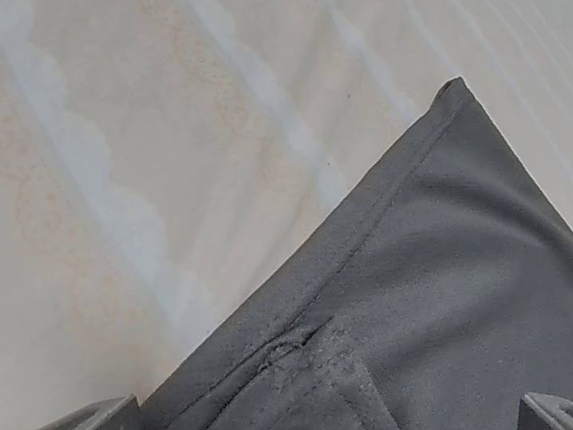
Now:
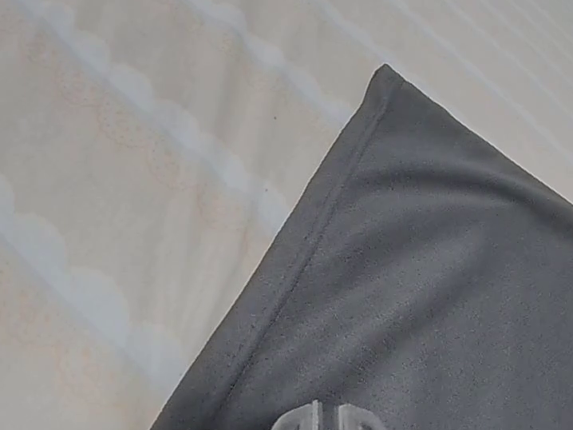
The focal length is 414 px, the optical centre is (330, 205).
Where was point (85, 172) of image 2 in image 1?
[151, 90]
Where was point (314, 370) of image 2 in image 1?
[345, 359]
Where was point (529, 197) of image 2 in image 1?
[563, 244]
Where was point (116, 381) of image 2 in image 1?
[133, 321]
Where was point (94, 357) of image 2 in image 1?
[115, 289]
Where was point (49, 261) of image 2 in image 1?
[90, 171]
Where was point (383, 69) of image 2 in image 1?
[456, 81]
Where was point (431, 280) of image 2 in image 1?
[466, 298]
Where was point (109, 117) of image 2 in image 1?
[187, 44]
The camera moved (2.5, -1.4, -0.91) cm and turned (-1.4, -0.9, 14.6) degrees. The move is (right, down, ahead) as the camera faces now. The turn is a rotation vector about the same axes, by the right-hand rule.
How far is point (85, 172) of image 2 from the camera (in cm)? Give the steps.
Match in image 1: (151, 90)
Lens distortion: too large to triangulate
Estimated depth: about 14.5 cm
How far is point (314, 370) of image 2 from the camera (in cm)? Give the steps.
Match in image 1: (345, 359)
Lens distortion: too large to triangulate
Estimated depth: about 14.5 cm
